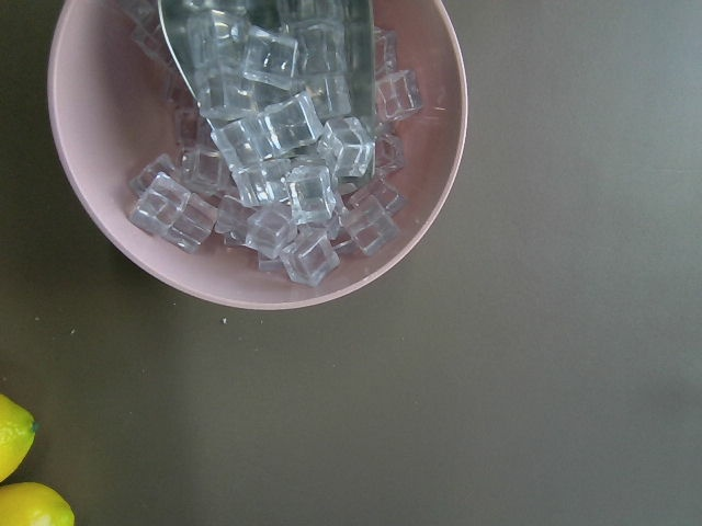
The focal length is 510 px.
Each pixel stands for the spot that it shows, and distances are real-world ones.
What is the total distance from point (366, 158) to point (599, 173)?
21.1cm

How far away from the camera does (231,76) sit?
249 millimetres

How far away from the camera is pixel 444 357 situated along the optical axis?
0.38 m

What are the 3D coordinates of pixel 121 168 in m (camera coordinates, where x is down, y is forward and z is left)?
(-0.051, 0.279, 0.127)

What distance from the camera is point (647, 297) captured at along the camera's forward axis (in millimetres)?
399

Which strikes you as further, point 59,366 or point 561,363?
point 561,363

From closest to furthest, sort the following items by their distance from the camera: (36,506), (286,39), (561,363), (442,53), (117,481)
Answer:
(286,39) → (442,53) → (36,506) → (117,481) → (561,363)

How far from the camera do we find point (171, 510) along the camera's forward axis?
1.190 feet

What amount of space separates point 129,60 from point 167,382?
8.19 inches

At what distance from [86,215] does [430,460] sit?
11.89 inches

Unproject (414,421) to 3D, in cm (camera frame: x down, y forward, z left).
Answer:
(12.1, 38.3, -4.7)

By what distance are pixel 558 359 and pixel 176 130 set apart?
322mm

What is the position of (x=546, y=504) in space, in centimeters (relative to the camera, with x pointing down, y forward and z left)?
(19.7, 41.0, -15.7)

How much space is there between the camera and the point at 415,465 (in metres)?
0.39

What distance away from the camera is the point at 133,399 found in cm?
34.9

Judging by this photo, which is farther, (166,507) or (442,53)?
(166,507)

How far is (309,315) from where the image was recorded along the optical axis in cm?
36.0

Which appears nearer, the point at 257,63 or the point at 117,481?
the point at 257,63

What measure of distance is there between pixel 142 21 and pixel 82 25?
0.04 m

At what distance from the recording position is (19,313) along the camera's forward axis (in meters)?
0.33

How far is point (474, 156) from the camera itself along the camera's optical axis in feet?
1.19

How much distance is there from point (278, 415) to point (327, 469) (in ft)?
0.19

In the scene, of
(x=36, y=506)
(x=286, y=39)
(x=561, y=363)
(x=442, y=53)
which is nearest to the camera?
(x=286, y=39)
